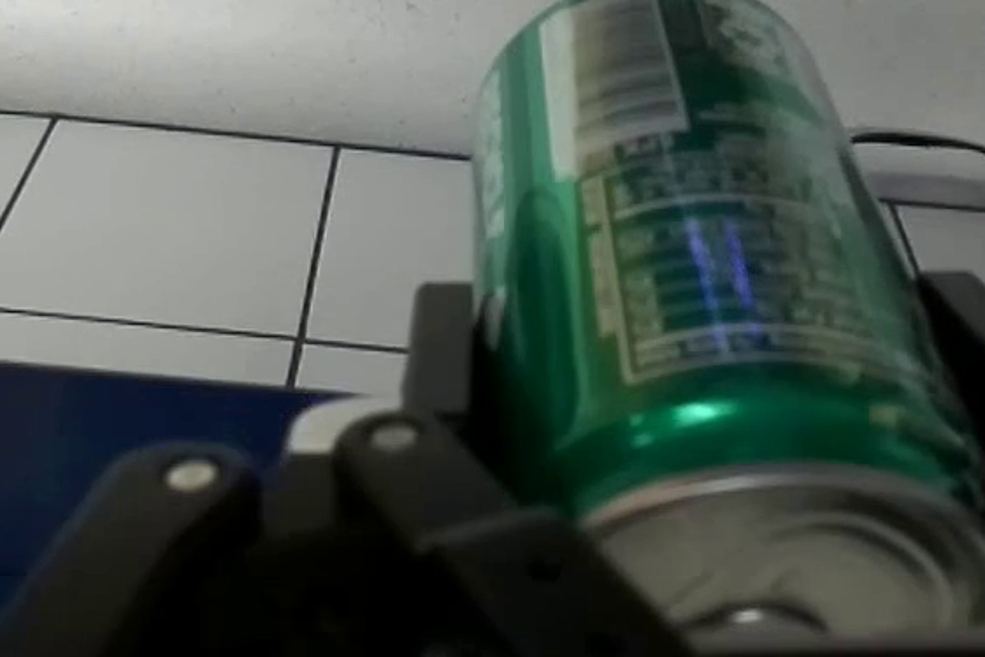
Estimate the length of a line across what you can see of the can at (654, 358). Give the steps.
Real size ~ 5.1 cm
Endpoints: (496, 419), (903, 263)
Size in pixels = sqrt((903 - 496)**2 + (419 - 263)**2) = 436 px
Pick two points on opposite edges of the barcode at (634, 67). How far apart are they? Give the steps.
Real size ~ 1.3 cm
Endpoints: (575, 83), (672, 57)
Size in pixels = sqrt((672 - 575)**2 + (83 - 57)**2) = 100 px
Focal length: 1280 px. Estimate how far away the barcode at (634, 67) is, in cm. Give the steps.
Distance = focal length * real size / size in pixels = 1280 * 1.3 / 100 = 16.6 cm
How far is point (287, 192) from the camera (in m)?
0.88
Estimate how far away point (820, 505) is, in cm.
12.1
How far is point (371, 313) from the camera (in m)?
0.79
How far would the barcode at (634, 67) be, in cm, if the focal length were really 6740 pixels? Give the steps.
Distance = focal length * real size / size in pixels = 6740 * 1.3 / 100 = 87.6 cm
